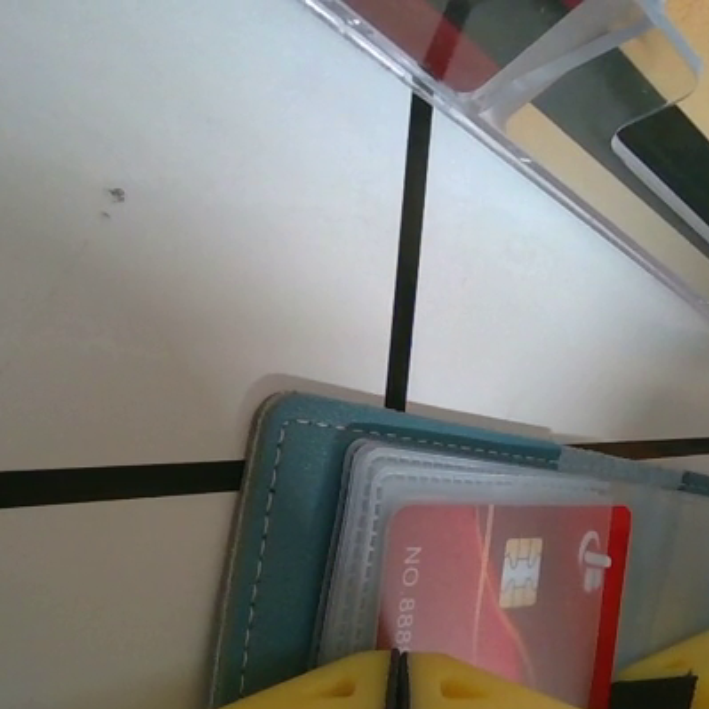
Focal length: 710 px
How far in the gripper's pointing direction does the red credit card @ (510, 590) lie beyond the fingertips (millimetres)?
17 mm ahead.

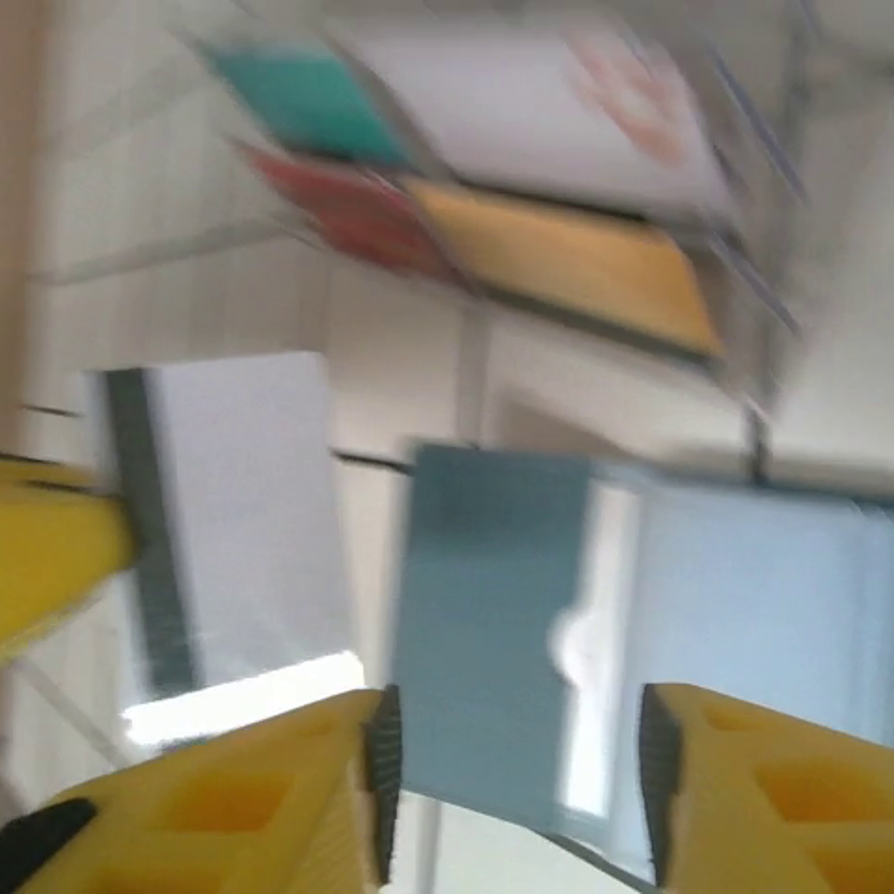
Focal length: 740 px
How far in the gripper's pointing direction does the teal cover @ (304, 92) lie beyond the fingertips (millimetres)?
164 mm ahead.

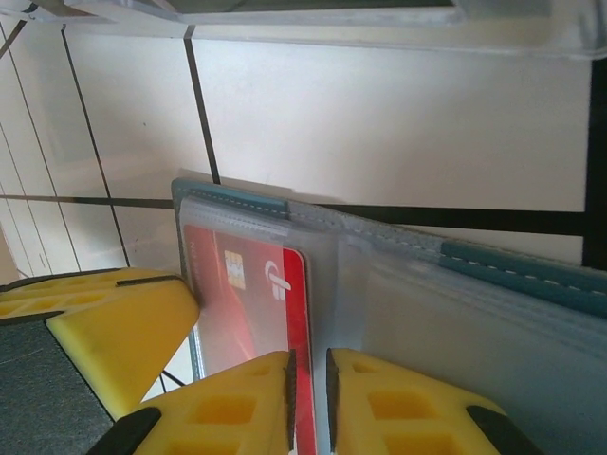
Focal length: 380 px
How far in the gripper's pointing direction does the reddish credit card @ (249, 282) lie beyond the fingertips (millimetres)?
19 mm ahead.

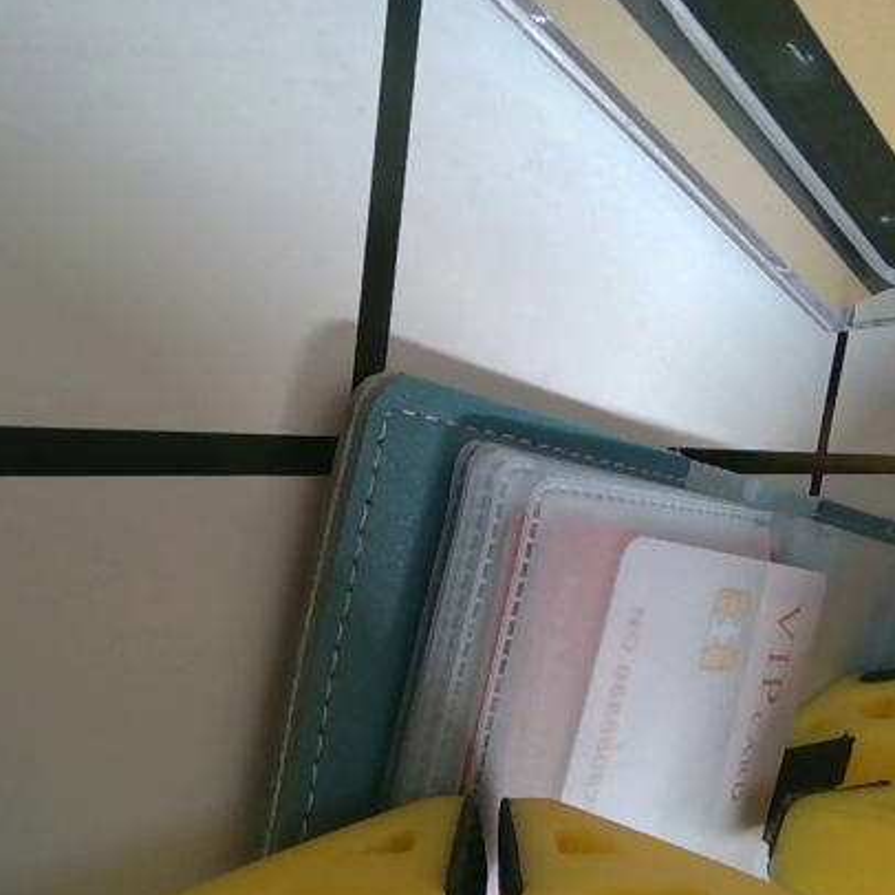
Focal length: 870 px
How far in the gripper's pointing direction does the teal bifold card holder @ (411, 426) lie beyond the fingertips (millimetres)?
13 mm ahead.

